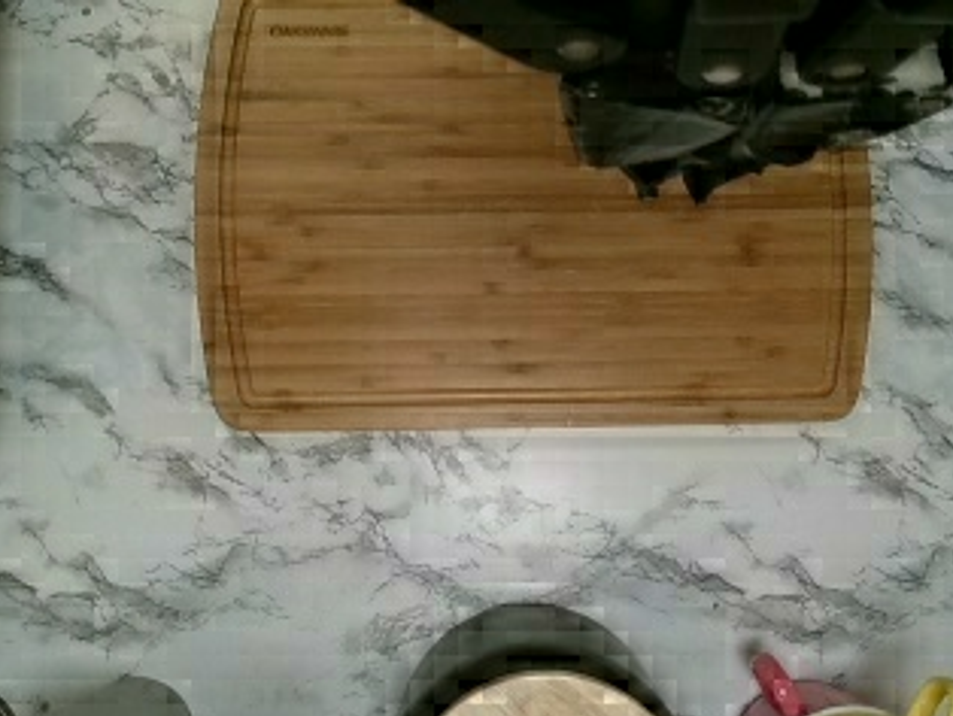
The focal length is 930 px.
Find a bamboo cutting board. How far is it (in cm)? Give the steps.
Position in the image: (535, 286)
Endpoints: (198, 215), (869, 215)
Span in the image = 869 - 198 = 671 px
Actual span ≈ 42.0 cm
Depth = focal length * actual span / span in the image = 930 * 42.0 / 671 = 58.2 cm
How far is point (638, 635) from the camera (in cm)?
58.2
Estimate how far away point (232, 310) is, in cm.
57.8
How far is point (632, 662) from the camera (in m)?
0.581
